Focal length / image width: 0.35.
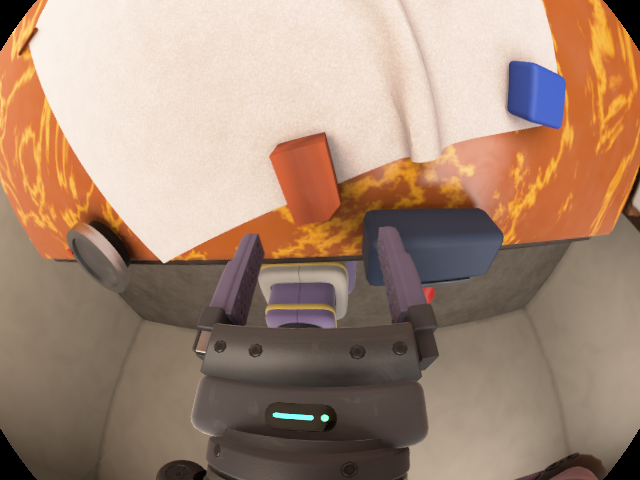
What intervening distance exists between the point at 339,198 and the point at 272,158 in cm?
5.7

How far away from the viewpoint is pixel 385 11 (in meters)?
0.081

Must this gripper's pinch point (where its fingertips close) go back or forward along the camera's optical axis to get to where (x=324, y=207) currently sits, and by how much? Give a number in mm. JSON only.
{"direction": "forward", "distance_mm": 33}

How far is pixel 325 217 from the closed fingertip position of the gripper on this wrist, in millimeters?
43

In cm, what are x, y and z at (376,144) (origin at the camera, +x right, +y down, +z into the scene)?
(4.4, -7.4, 15.9)

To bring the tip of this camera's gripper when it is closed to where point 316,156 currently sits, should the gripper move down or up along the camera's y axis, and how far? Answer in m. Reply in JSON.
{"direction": "up", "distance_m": 0.055}

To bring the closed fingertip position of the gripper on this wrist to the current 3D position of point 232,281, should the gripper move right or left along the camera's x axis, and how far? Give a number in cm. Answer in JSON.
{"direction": "left", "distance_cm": 4.0}

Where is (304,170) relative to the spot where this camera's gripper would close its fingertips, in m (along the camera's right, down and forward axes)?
(-0.010, -0.047, 0.015)

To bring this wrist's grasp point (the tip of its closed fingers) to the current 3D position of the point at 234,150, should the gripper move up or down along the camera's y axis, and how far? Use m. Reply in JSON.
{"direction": "up", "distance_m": 0.074}

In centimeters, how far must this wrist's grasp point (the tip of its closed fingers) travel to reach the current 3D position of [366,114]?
10.0

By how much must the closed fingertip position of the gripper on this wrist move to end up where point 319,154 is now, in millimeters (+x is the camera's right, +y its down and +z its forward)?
(0, -56, 7)

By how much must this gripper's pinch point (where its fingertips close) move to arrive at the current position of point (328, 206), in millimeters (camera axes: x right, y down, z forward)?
(7, -25, 33)

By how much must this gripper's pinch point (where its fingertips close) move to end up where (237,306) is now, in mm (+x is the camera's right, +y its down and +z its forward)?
(-36, 29, -37)

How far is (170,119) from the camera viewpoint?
141 mm

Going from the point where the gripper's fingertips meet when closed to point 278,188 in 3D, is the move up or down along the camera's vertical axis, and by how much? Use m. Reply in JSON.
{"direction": "up", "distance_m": 0.045}

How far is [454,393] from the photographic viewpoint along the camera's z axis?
4.495 ft

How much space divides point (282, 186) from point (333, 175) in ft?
0.120

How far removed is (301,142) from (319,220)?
6.0cm

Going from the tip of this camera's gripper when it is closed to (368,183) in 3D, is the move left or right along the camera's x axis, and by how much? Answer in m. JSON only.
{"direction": "right", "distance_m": 0.042}

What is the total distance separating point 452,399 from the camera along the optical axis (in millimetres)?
1333
